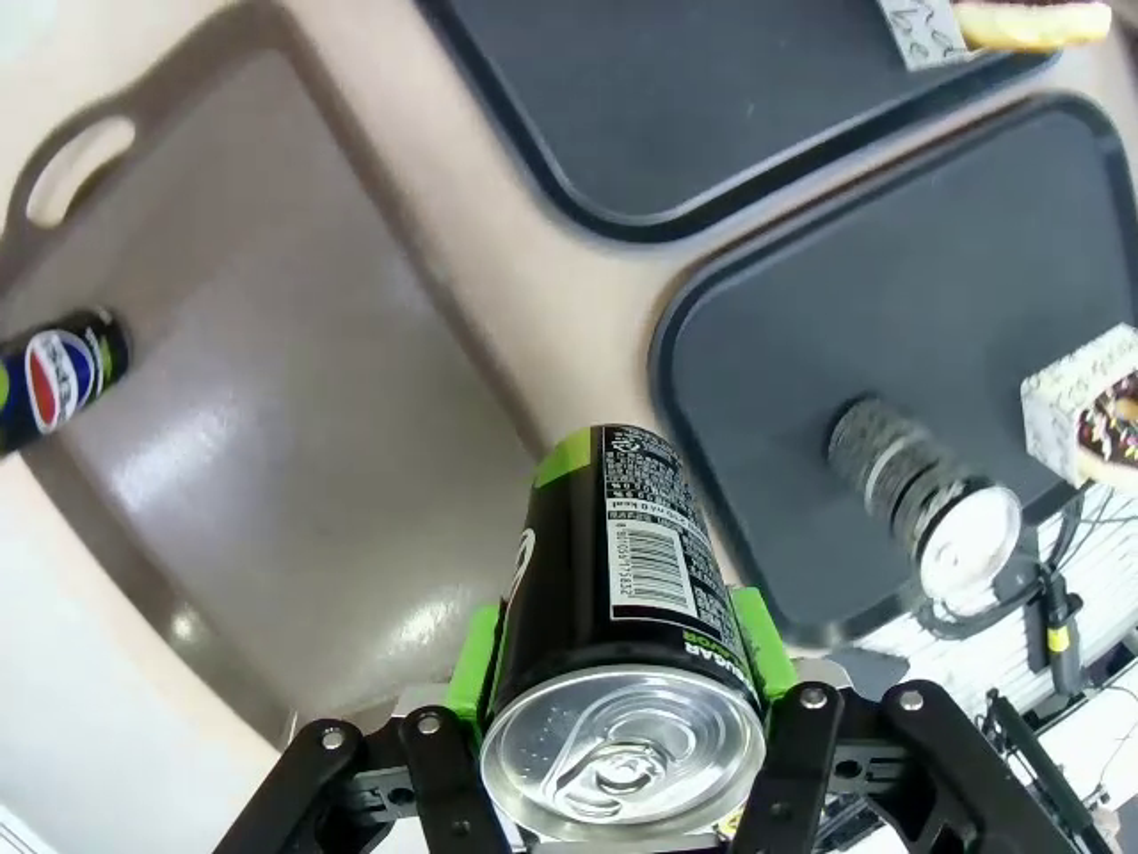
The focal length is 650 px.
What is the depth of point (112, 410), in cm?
30.4
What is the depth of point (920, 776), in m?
0.086
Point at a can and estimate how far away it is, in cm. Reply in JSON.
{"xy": [57, 369], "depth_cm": 22.7}
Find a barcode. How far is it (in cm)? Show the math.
Location: (646, 552)
Edge pixels: (610, 568), (685, 568)
Size in the image = 685 - 610 = 75 px
True size ≈ 1.5 cm
Distance = focal length × true size / size in the image = 650 × 1.5 / 75 = 13.0 cm
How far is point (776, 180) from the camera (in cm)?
27.8
